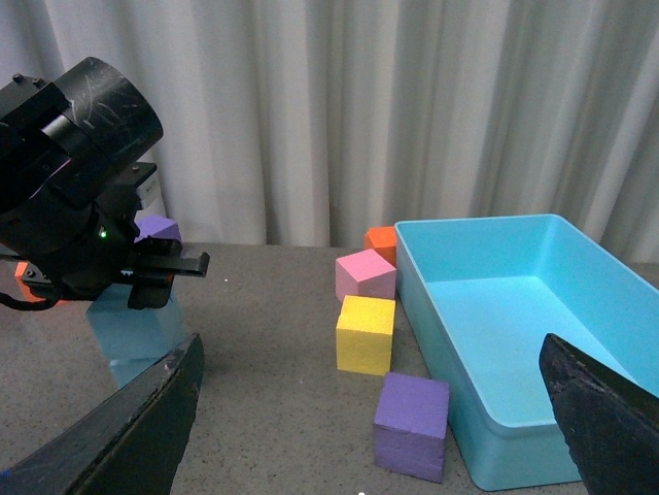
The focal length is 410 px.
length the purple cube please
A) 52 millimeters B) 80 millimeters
B) 80 millimeters
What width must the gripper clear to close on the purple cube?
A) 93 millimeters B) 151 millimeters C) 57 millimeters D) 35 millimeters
C) 57 millimeters
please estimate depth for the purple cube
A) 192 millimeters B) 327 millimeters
B) 327 millimeters
